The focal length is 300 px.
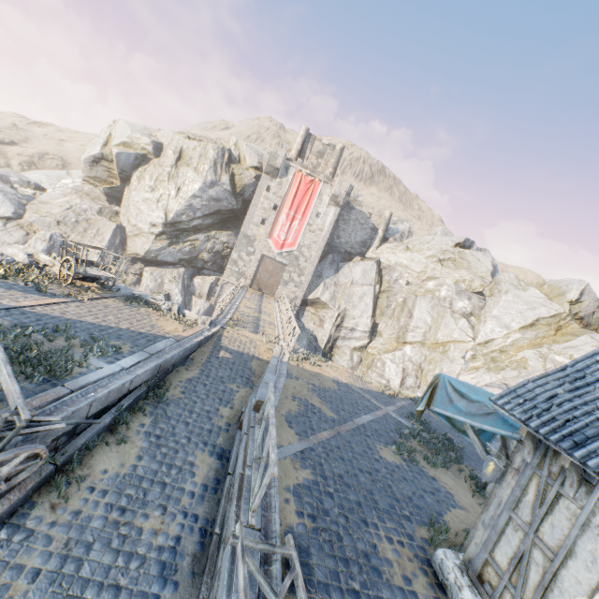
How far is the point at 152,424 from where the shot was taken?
27.4 ft

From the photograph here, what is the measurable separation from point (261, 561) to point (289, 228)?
99.1 ft

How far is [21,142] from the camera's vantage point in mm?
48969

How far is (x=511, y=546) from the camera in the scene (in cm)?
503

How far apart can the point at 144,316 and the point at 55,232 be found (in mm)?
23423

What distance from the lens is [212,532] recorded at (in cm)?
648

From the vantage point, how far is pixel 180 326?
13.0 metres

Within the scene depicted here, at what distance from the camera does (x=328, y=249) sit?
36375 millimetres

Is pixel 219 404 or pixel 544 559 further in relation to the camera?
pixel 219 404

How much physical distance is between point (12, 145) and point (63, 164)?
6847 millimetres

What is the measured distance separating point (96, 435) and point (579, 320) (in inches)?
1317

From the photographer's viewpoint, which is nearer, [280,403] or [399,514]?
[399,514]

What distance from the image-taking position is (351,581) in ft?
16.0

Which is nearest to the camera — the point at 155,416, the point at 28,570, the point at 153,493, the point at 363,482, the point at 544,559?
the point at 544,559

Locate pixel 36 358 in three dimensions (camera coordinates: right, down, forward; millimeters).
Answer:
(-5958, 1349, 6797)

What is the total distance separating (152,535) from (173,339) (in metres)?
6.19

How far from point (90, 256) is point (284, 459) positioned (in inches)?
1209

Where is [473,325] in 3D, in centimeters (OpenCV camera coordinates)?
(1522, 226, 2625)

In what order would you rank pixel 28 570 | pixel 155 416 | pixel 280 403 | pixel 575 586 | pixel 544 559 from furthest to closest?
pixel 280 403 → pixel 155 416 → pixel 28 570 → pixel 544 559 → pixel 575 586

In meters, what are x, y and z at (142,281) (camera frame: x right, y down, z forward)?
(-16.19, -1.88, 30.92)

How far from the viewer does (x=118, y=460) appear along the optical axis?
7059 millimetres

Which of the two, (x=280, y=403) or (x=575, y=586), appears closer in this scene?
(x=575, y=586)

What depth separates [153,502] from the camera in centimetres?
656
